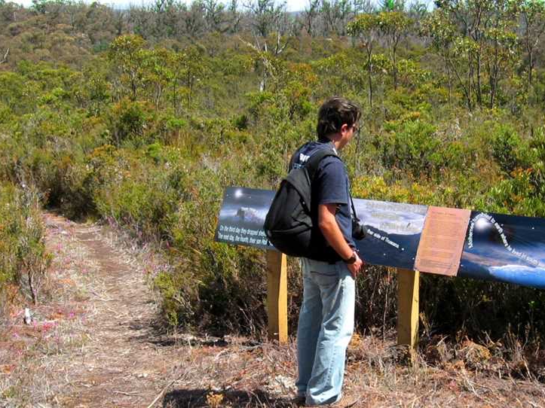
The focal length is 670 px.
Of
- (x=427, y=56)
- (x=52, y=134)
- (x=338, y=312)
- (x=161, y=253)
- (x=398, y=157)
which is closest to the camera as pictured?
(x=338, y=312)

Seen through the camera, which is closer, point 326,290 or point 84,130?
point 326,290

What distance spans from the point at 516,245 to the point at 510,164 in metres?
2.74

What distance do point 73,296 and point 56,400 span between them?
7.08ft

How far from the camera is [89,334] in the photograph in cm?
494

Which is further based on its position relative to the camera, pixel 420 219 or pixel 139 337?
pixel 139 337

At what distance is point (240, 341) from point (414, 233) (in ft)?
4.89

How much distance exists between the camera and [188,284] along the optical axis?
194 inches

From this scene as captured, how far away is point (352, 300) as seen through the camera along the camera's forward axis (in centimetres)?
314

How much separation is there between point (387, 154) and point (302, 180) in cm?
592

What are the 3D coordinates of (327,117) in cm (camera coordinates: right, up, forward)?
(25, 39, 303)

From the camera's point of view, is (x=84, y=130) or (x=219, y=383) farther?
(x=84, y=130)

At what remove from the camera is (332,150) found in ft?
9.81

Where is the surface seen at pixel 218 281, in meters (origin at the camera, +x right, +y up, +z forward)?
(-0.39, -0.56, 4.88)

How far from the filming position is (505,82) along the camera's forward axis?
21.9m

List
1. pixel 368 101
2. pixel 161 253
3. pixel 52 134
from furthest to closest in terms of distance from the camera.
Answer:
1. pixel 368 101
2. pixel 52 134
3. pixel 161 253

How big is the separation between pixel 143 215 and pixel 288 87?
29.4ft

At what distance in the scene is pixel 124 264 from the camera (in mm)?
7134

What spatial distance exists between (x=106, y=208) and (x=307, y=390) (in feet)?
20.1

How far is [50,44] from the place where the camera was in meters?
58.1

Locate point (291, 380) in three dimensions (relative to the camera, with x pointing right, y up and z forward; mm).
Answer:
(106, -994, 3768)

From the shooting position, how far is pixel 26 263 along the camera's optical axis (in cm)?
558

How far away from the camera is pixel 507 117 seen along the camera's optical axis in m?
14.3
